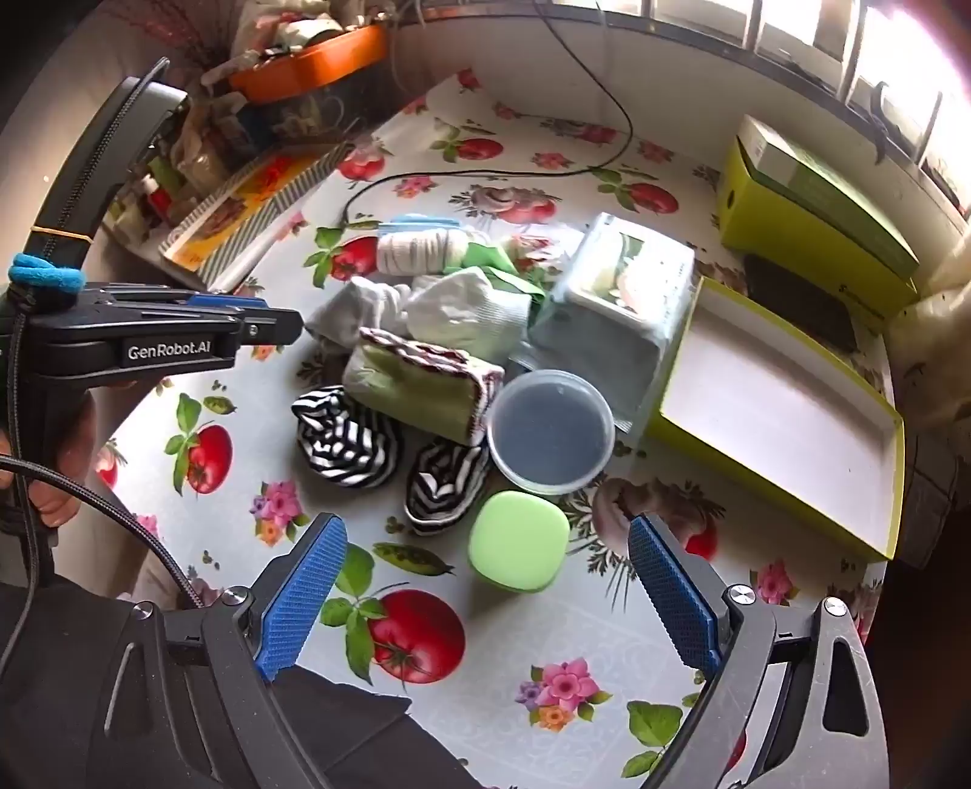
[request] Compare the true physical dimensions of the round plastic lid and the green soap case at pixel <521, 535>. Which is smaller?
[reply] The green soap case
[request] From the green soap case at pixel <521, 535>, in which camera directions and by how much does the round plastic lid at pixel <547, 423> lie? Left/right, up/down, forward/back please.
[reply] 17 millimeters right, 55 millimeters up, 26 millimeters forward
